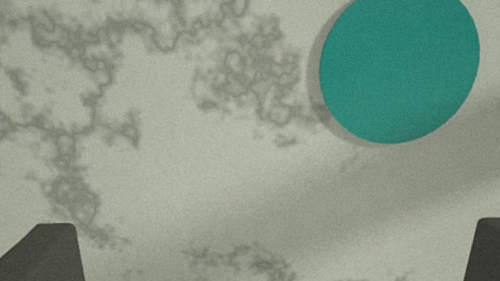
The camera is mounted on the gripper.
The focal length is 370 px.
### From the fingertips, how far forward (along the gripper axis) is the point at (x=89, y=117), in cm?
14.7 cm along the approach axis.

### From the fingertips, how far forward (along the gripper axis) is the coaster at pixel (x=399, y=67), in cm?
13.7 cm along the approach axis.

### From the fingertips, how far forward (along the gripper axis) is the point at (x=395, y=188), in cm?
14.0 cm along the approach axis.

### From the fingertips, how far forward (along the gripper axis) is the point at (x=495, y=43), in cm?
13.9 cm along the approach axis.

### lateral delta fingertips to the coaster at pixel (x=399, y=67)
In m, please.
It's 0.084 m right.

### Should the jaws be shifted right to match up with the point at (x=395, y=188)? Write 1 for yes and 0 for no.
1

